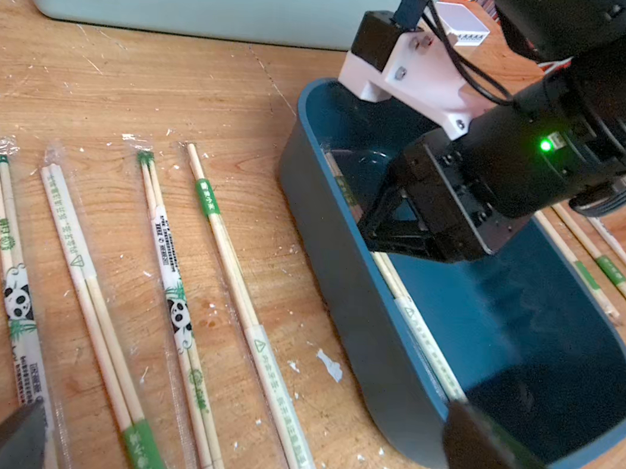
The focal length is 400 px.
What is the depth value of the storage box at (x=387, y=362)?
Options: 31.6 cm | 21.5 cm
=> 21.5 cm
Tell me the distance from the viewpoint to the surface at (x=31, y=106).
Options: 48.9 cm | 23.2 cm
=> 23.2 cm
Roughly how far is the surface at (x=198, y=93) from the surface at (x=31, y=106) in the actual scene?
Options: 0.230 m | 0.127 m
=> 0.127 m
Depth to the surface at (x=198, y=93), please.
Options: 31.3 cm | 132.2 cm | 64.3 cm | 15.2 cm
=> 31.3 cm
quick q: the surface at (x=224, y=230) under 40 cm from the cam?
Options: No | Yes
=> Yes
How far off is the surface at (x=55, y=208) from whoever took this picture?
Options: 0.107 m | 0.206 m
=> 0.206 m
